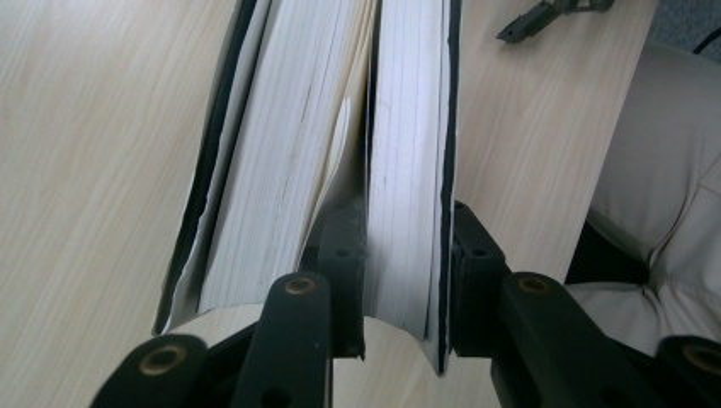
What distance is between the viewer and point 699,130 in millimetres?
336

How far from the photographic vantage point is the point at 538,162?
28.4 cm

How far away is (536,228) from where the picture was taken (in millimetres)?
278

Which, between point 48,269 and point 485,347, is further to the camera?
point 48,269

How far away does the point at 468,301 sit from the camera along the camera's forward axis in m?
0.080

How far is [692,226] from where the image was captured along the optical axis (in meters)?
0.339

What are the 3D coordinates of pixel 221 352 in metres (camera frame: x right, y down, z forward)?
(-0.024, 0.025, 0.063)

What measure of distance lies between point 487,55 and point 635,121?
0.177 meters

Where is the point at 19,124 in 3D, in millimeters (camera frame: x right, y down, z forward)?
(-299, -70, 321)

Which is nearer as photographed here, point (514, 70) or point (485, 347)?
point (485, 347)

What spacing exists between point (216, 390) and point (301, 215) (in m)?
0.051

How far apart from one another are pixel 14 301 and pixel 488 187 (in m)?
0.394

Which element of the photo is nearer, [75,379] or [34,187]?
[75,379]

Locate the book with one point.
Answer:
(408, 170)

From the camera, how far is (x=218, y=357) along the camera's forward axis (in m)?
0.062

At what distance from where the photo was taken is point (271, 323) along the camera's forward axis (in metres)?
0.061

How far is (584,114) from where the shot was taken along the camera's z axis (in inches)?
11.26

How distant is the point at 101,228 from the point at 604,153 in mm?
406
